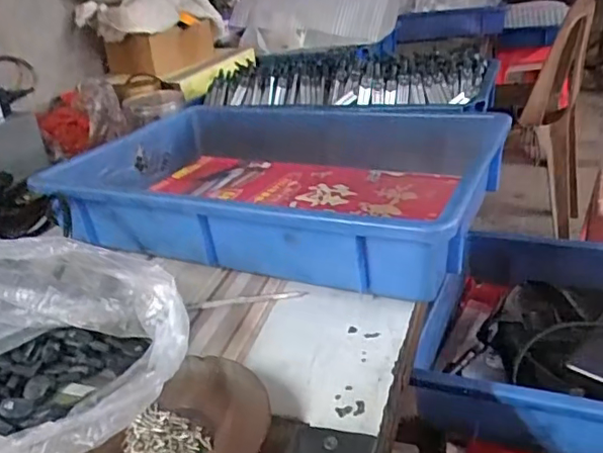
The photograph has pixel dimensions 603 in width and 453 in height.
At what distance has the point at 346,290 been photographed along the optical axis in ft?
1.553

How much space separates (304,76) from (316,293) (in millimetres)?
453

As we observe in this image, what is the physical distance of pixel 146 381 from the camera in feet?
1.060

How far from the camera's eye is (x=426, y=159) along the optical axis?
0.698 m

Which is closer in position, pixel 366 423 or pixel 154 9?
pixel 366 423

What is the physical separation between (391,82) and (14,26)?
55.3 centimetres

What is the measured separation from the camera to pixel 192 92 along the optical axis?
932mm

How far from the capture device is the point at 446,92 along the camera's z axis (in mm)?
752

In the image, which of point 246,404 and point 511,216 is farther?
point 511,216

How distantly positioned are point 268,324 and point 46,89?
2.145 feet

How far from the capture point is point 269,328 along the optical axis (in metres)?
0.440

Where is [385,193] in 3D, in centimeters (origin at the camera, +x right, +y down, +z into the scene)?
(9.5, -3.7, 63.9)

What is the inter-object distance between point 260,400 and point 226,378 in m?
0.033

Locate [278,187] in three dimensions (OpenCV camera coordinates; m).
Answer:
(-0.028, -0.047, 0.690)

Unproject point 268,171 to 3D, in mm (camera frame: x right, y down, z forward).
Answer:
(-43, -71, 734)

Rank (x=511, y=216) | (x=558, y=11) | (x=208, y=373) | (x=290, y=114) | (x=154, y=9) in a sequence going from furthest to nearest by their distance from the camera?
1. (x=558, y=11)
2. (x=511, y=216)
3. (x=154, y=9)
4. (x=290, y=114)
5. (x=208, y=373)

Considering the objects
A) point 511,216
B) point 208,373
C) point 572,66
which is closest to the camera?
point 208,373

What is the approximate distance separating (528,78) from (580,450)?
2131 mm

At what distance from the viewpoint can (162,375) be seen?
1.101 ft

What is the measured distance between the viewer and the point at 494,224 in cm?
204.4

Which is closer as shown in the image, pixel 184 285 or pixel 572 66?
pixel 184 285

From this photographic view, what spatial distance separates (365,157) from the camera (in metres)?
0.719

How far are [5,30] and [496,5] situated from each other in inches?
53.41
